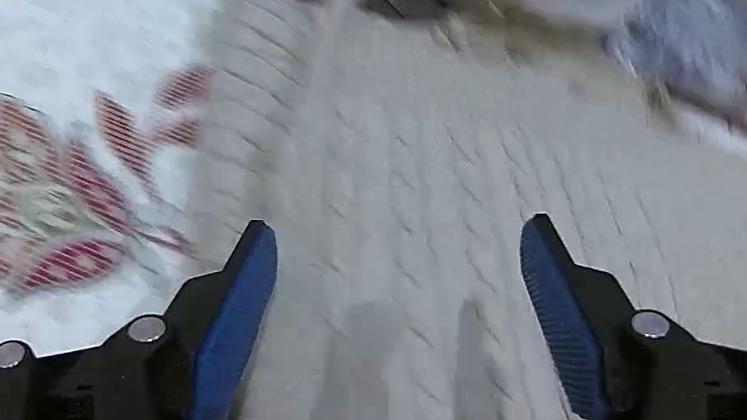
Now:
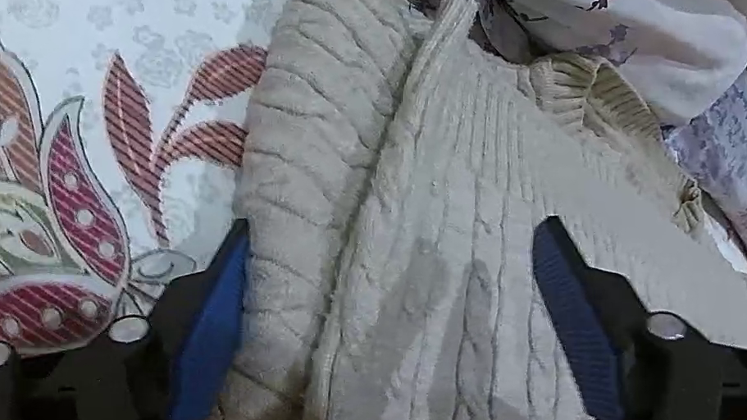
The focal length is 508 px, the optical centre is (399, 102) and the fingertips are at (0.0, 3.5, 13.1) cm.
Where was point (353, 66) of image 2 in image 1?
[266, 56]
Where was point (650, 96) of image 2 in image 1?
[563, 14]
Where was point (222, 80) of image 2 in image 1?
[178, 90]
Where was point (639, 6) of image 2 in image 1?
out of view
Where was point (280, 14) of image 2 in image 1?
[213, 37]
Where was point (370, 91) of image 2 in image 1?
[283, 69]
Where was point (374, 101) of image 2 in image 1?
[288, 70]
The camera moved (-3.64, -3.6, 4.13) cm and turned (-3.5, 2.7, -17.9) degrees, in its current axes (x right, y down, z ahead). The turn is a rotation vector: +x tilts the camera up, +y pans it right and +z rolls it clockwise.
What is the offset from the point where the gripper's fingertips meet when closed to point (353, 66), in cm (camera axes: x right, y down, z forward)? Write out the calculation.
Same point in image 1: (266, 56)
Lens distortion: small
With the camera's turn undone = (266, 56) rotated by (3.5, -2.7, 17.9) degrees = (265, -19)
Shift in x = 265 - 353 = -88 px
Pixels from centre = 265 - 399 = -134 px
Depth = (focal length * move right - pixels from centre * move ahead) / shift = (508 * (-3.64) - (-134) * 4.13) / (-88) = (-1849.12 - (-553.42)) / (-88) = -1295.7 / (-88) = 14.7 cm
Right of the camera = (x - centre x) * depth / focal length = (353 - 399) * 14.7 / 508 = -1.3 cm
Down from the camera = (y - centre y) * depth / focal length = (66 - 102) * 14.7 / 508 = -1.0 cm
Offset = (right, down, depth) - fingertips = (-1.3, -1.0, 14.7) - (0.0, 3.5, 13.1) = (-1.3, -4.5, 1.6) cm
Between the fingers? no
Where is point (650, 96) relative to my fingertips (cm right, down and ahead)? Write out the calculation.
Same point in image 1: (563, 14)
Lens distortion: too large to triangulate
Estimated depth ~ 24.5 cm
Right of the camera ~ 13.3 cm
Down from the camera ~ -0.3 cm
Offset = (right, down, depth) - fingertips = (13.3, -0.3, 24.5) - (0.0, 3.5, 13.1) = (13.3, -3.8, 11.4) cm
Between the fingers? no
